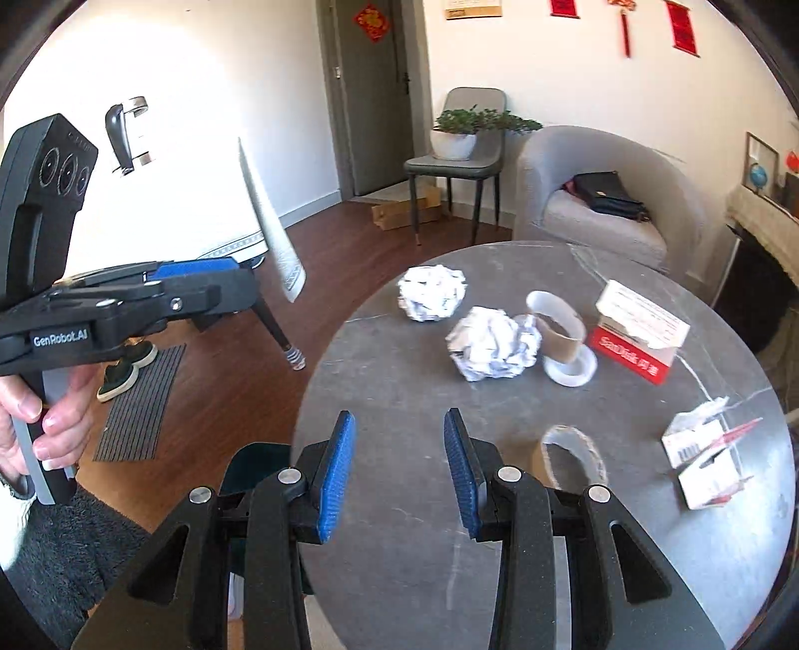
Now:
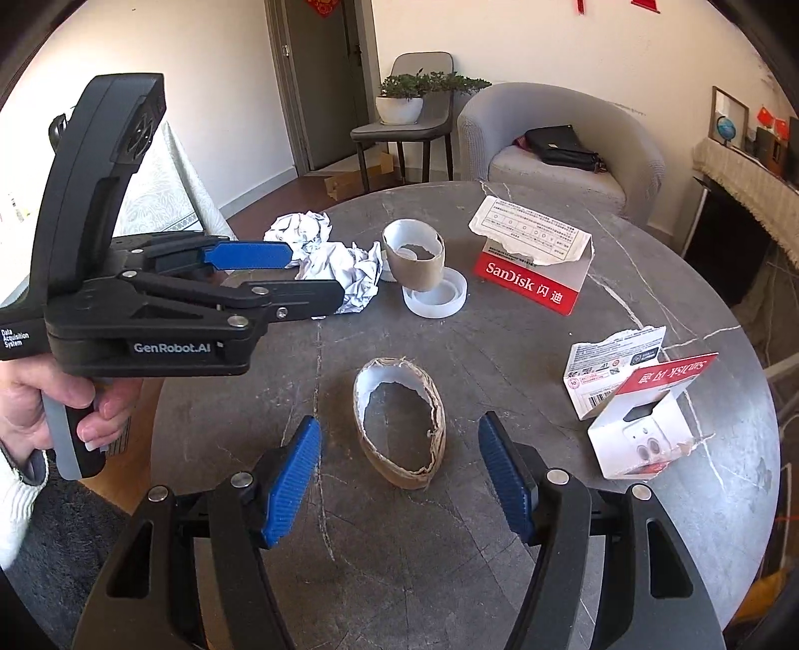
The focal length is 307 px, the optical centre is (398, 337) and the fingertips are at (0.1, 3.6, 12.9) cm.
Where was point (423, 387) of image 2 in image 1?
[586, 449]
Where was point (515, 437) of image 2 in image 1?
[635, 484]
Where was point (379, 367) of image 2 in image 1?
[554, 432]
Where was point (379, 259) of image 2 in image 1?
[535, 333]
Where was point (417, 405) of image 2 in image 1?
[571, 463]
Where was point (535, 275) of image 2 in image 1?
[639, 351]
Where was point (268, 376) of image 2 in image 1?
[434, 436]
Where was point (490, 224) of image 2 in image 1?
[615, 308]
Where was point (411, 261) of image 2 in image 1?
[562, 338]
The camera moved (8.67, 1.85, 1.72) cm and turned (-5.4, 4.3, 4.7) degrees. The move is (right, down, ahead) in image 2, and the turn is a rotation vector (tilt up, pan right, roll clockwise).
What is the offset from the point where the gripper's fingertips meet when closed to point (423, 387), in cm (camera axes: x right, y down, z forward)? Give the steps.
In image 1: (586, 449)
Lens distortion: too large to triangulate
Depth ≈ 13.8 cm
Right of the camera = (x − centre x) × depth / focal length = (423 − 398) × 13.8 / 307 = 1.1 cm
Down from the camera = (y − centre y) × depth / focal length = (387 − 337) × 13.8 / 307 = 2.2 cm
From the fingertips = (right, down, depth) − fingertips = (1.1, 2.2, 13.8) − (0.1, 3.6, 12.9) = (1.0, -1.4, 0.9) cm
Would closing now pinch that exact spot? maybe
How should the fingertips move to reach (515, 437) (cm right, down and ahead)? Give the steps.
In image 1: (635, 484)
Lens distortion: too large to triangulate
Depth ≈ 12.8 cm
Right of the camera ≈ 5.3 cm
Down from the camera ≈ 4.6 cm
From the fingertips = (right, down, depth) − fingertips = (5.3, 4.6, 12.8) − (0.1, 3.6, 12.9) = (5.2, 1.0, -0.1) cm
Would closing now pinch that exact spot? no
